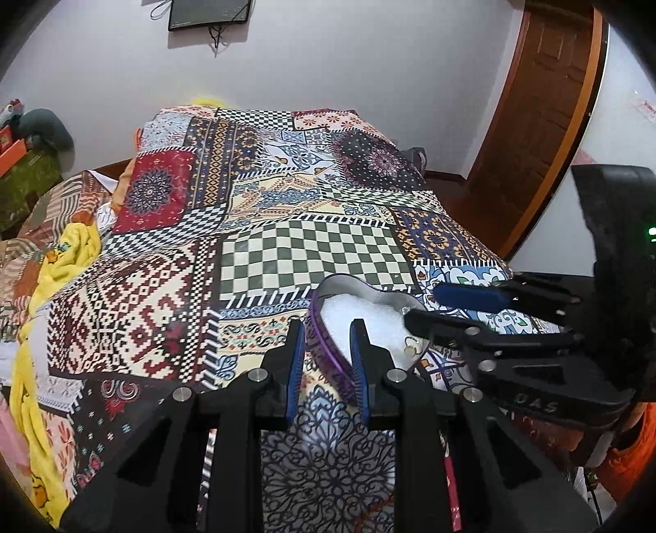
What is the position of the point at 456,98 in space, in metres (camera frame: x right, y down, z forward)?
(0.941, -1.224, 1.378)

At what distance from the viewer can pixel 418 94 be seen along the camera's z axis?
1317 mm

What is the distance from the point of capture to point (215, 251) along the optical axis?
24.3 centimetres

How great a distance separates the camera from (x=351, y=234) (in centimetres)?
29.6

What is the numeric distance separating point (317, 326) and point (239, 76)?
1364 mm

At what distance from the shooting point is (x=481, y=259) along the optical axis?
32.5cm

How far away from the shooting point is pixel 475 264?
316 millimetres

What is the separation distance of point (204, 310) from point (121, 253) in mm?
251

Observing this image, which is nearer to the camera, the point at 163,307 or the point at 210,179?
the point at 163,307

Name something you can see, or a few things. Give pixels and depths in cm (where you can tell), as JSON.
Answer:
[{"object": "gold ring", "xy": [408, 342]}, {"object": "wooden door", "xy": [545, 103]}, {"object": "yellow cloth", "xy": [62, 267]}, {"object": "bedspread", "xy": [308, 250], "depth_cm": 25.8}, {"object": "purple heart-shaped box", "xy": [328, 340], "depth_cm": 16.1}]

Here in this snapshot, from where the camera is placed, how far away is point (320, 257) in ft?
0.845

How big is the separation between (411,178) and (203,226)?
0.527m

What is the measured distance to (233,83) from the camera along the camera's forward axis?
3.235 ft

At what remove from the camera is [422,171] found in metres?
1.460

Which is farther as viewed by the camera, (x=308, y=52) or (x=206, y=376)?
(x=308, y=52)

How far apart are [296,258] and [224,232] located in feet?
0.312

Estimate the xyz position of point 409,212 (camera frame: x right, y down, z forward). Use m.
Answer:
(0.122, -0.078, 0.364)

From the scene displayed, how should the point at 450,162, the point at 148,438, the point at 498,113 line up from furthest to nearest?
the point at 450,162
the point at 498,113
the point at 148,438
